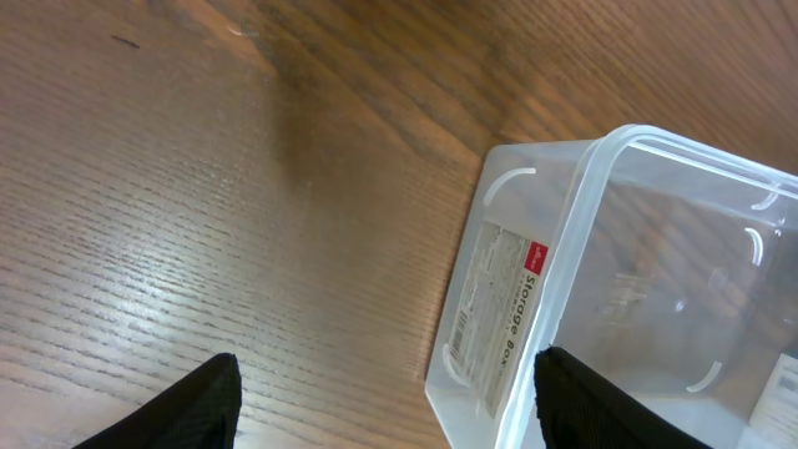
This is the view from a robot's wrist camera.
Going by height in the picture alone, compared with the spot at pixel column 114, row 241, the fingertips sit lower.
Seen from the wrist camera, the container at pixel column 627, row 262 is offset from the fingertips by 0.166 meters to the right.
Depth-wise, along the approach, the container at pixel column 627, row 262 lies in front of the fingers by 0.183 meters.
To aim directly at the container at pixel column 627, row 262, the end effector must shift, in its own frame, down.
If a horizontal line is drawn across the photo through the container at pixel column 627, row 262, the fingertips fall below it.
